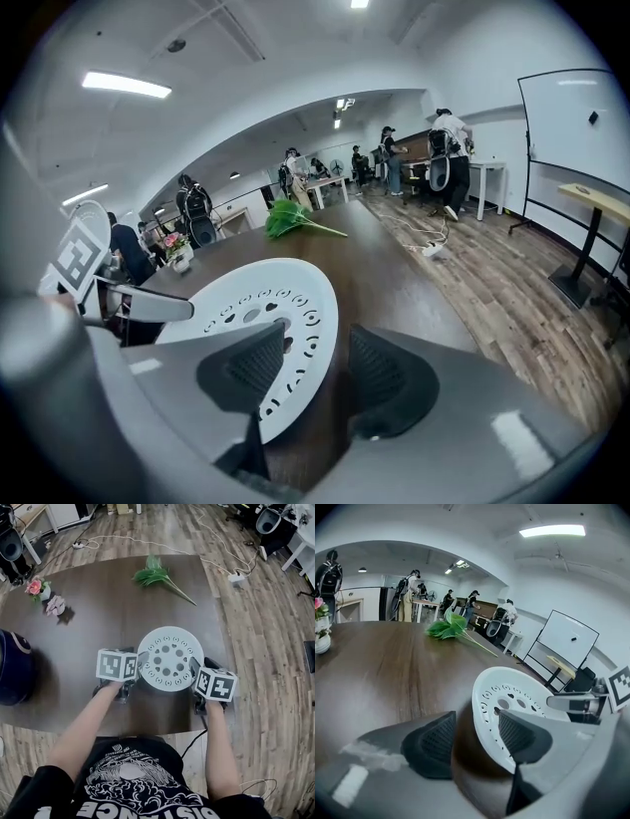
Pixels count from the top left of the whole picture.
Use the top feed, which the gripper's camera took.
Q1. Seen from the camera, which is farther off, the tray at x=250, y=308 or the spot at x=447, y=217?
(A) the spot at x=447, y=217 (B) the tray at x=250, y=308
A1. A

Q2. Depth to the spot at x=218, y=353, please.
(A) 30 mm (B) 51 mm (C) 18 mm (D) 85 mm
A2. B

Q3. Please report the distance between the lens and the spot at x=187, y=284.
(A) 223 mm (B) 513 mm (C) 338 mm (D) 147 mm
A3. C

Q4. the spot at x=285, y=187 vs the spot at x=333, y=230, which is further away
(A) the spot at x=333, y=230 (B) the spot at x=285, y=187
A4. B

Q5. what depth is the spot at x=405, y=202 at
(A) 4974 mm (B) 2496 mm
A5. B

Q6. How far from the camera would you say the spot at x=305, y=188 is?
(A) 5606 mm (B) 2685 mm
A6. B

